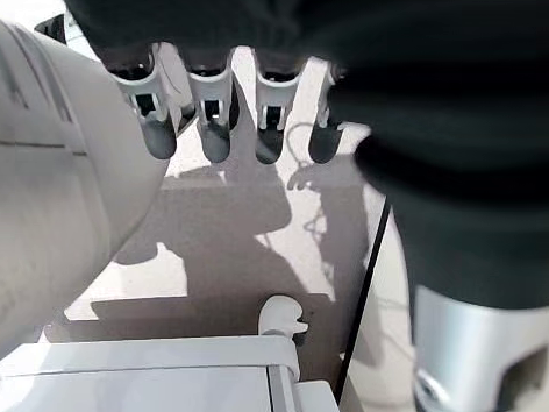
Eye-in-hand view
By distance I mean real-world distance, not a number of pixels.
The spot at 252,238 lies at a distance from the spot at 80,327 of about 46.0 centimetres.
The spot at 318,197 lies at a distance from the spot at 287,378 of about 33.9 centimetres.
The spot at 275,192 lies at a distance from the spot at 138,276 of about 34.0 centimetres.
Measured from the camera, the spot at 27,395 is 52.7 centimetres away.
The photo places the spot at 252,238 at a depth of 71.8 centimetres.
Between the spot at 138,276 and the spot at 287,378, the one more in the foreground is the spot at 287,378.
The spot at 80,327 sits 75.4 centimetres from the camera.
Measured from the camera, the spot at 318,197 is 70.2 centimetres away.
